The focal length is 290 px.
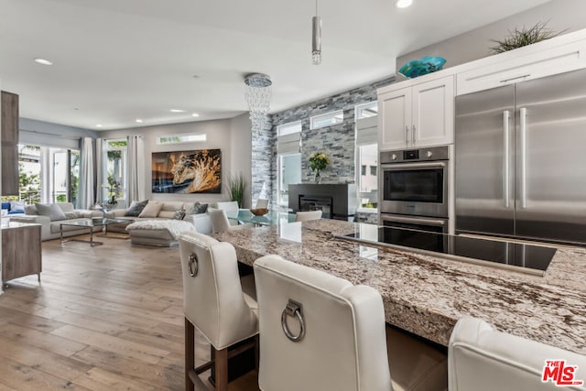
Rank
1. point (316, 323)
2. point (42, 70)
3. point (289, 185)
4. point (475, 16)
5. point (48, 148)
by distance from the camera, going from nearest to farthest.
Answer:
point (316, 323)
point (475, 16)
point (42, 70)
point (289, 185)
point (48, 148)

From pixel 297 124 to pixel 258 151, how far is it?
110cm

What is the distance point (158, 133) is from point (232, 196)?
303cm

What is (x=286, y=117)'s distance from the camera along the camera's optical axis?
6.59m

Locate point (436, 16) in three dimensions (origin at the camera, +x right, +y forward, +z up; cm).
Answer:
(125, 254, 156)

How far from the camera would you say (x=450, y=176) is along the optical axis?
256 centimetres

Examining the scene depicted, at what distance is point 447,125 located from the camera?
2564 mm

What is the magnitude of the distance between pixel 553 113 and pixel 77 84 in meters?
6.15

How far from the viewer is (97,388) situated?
172 cm

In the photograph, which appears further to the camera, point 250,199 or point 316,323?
point 250,199

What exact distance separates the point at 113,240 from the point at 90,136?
14.0 ft

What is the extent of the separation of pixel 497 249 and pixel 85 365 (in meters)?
2.52

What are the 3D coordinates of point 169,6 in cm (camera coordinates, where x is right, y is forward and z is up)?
(-101, 241, 155)

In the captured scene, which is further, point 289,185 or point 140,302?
point 289,185

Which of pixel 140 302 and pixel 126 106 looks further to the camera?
pixel 126 106

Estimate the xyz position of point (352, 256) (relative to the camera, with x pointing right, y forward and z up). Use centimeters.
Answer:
(24, 119, -25)

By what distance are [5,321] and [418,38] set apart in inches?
183

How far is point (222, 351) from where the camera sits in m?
1.17

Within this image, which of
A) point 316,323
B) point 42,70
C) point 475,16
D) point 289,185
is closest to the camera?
point 316,323

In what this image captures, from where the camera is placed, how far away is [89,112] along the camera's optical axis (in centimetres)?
659

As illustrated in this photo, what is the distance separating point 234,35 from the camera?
10.5ft

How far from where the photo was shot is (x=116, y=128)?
855 centimetres

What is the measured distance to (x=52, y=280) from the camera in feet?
11.9
